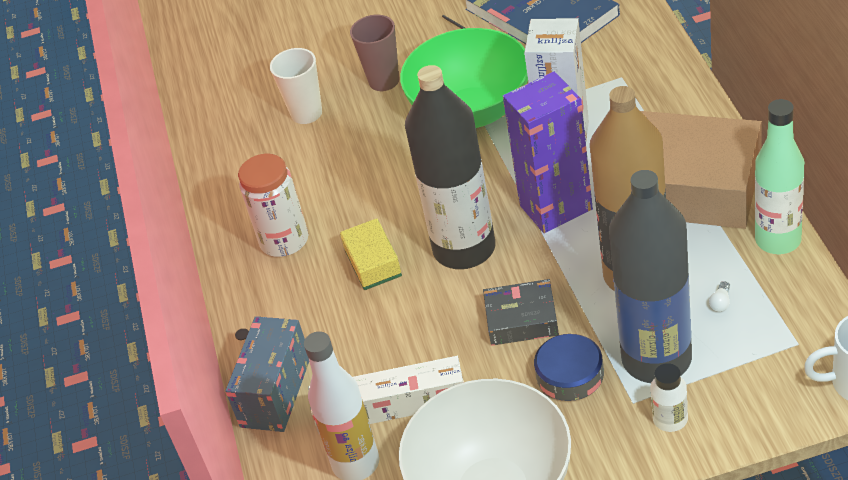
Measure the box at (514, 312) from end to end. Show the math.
Actual size ≈ 8.7 cm
Edges: (487, 317), (554, 307)
Size in the image = √((554 − 487)² + (317 − 307)²) = 68 px
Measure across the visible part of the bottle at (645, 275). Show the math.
Actual size ≈ 8.6 cm
Edges: (613, 277), (688, 274)
Size in the image = √((688 − 613)² + (277 − 274)²) = 75 px
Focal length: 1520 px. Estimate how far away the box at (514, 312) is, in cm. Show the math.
Distance from the camera = focal length × actual size ÷ size in the image = 1520 × 8.7 ÷ 68 = 194.5 cm
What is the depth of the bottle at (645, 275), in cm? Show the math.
Distance from the camera = focal length × actual size ÷ size in the image = 1520 × 8.6 ÷ 75 = 174.3 cm
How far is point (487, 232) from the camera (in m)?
2.034
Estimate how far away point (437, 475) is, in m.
1.810
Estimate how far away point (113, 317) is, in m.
3.108
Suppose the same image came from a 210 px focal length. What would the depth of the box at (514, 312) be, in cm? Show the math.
Distance from the camera = focal length × actual size ÷ size in the image = 210 × 8.7 ÷ 68 = 26.9 cm
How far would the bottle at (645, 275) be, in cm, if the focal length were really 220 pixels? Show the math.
Distance from the camera = focal length × actual size ÷ size in the image = 220 × 8.6 ÷ 75 = 25.2 cm
